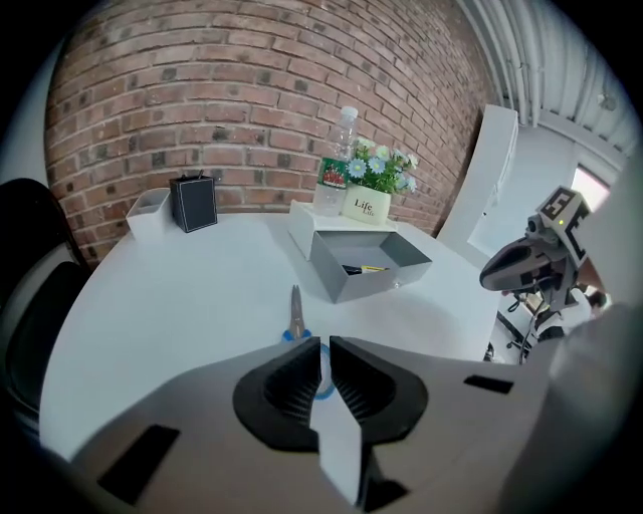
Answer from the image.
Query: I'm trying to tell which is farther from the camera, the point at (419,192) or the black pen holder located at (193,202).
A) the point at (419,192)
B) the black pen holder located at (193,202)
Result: A
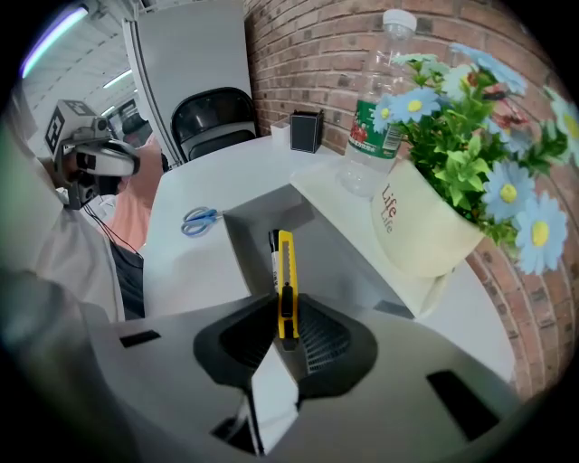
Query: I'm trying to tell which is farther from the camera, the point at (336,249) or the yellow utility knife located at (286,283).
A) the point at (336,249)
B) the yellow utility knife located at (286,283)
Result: A
